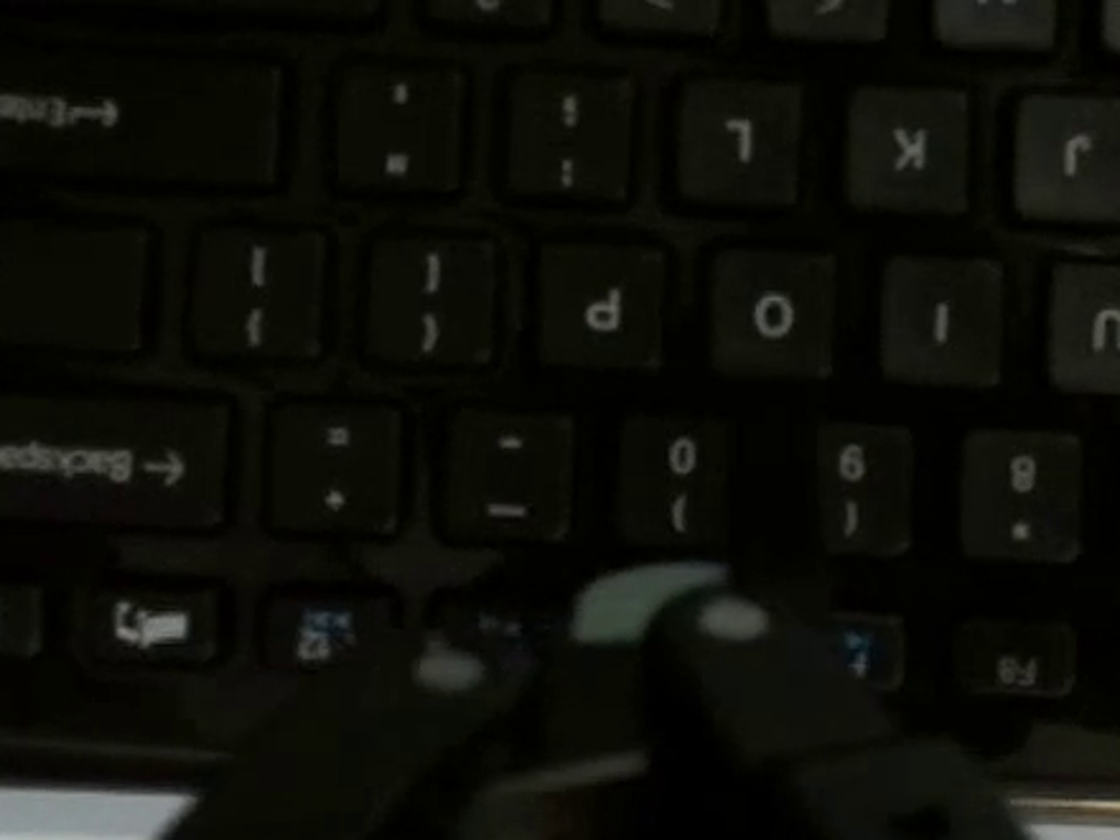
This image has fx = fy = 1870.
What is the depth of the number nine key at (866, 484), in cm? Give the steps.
Real size ≈ 1.4 cm
Opposite edges: (866, 426), (866, 556)
Size in pixels = 556 - 426 = 130 px
Distance from the camera = focal length · real size / size in pixels = 1870 · 1.4 / 130 = 20.1 cm
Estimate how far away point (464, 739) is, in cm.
11.0
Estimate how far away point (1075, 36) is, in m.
0.211
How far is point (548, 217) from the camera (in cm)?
20.9
